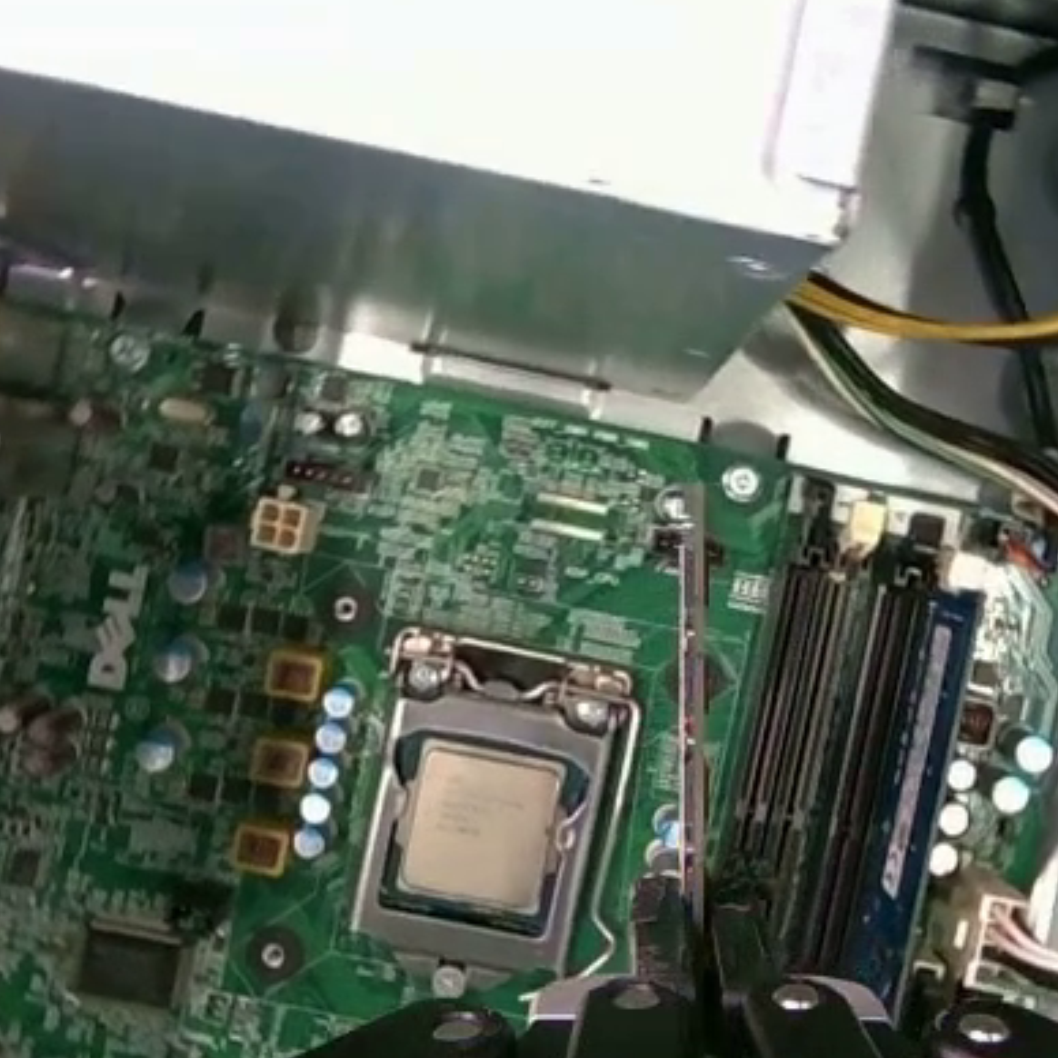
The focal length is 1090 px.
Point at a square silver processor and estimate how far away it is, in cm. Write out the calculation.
Position in the image: (484, 805)
Edge pixels: (465, 902), (492, 751)
Span in pixels = √((492 - 465)² + (902 - 751)²) = 153 px
True span ≈ 3.2 cm
Depth = focal length · true span / span in pixels = 1090 · 3.2 / 153 = 22.8 cm
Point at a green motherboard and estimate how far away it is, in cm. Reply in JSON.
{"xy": [309, 636], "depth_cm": 23.0}
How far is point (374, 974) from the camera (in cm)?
23.0
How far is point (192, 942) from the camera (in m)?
0.228
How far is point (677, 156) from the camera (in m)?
0.089
